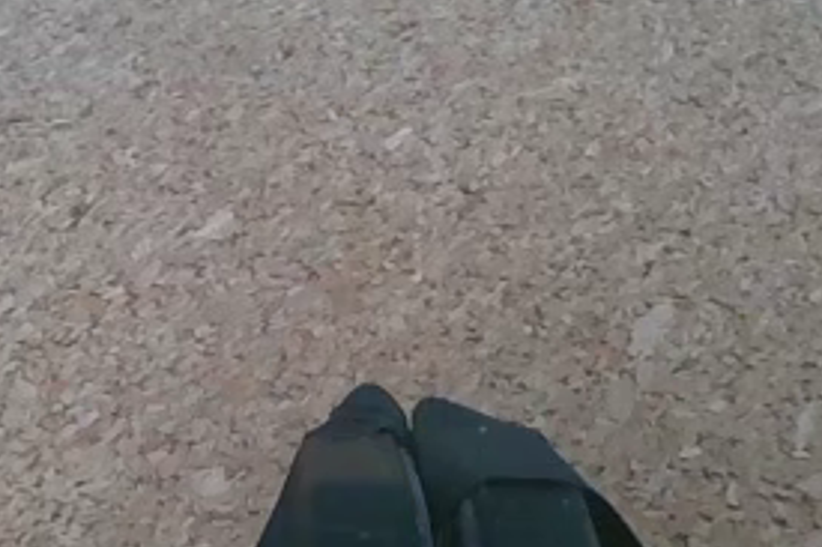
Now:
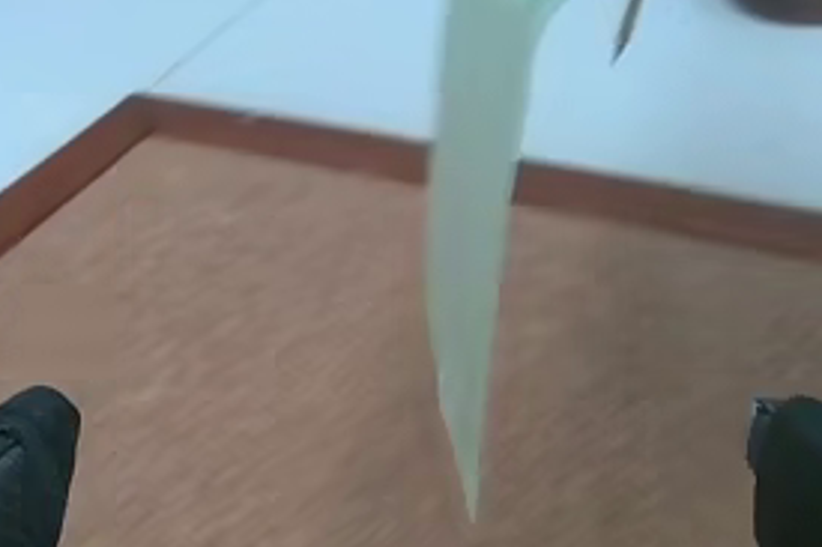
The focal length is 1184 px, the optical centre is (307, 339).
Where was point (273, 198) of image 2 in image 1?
out of view
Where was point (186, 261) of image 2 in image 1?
out of view
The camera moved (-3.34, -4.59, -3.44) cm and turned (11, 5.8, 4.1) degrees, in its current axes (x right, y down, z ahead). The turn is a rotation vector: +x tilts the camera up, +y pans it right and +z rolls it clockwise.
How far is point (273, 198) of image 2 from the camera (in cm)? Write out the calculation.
Match in image 1: out of view, so can't triangulate
Depth ≈ 29.5 cm
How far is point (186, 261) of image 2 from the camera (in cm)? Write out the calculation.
Match in image 1: out of view, so can't triangulate
Depth ≈ 27.5 cm
